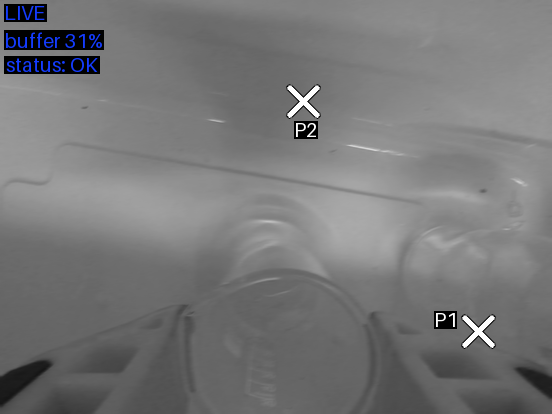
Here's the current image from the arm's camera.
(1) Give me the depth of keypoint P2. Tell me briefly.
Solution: It's 154mm away.
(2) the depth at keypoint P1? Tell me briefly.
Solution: Roughly 150mm from the viewpoint.
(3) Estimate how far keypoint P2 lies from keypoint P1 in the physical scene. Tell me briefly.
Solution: Around 131mm.
